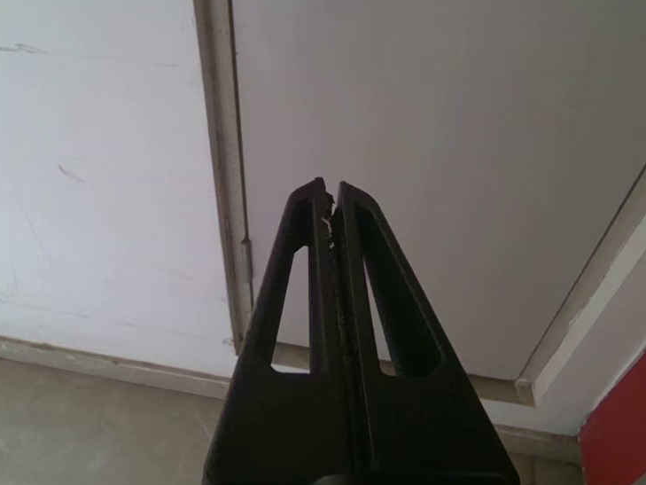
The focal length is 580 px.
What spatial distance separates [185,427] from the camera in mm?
1189

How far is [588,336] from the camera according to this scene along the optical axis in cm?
90.5

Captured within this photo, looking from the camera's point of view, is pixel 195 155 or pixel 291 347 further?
pixel 291 347

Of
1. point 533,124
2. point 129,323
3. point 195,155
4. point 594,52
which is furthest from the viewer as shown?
point 129,323

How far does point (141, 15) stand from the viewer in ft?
1.989

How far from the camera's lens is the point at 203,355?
113.3 cm

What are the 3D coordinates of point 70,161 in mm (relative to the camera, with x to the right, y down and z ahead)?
(-355, -114, 785)

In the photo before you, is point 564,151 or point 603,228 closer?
point 564,151

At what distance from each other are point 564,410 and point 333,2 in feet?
2.750

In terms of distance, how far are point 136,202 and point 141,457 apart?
59.1 cm

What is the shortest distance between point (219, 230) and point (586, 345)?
59.0 centimetres

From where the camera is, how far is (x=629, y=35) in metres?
0.590

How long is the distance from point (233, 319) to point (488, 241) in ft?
1.498

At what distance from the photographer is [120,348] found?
1168 millimetres

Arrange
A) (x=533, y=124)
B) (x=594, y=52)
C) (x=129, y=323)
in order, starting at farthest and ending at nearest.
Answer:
1. (x=129, y=323)
2. (x=533, y=124)
3. (x=594, y=52)

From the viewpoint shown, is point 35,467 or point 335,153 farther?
point 35,467

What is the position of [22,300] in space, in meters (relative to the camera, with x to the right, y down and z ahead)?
(-0.585, 0.113, 1.085)

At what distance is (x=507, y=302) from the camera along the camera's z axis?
0.926 m

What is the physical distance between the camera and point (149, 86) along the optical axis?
67.4 centimetres

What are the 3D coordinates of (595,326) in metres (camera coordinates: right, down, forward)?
(0.401, 0.124, 0.885)

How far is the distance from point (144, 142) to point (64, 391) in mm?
738

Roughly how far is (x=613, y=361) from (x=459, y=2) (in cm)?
63.8

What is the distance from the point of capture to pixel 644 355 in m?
0.896
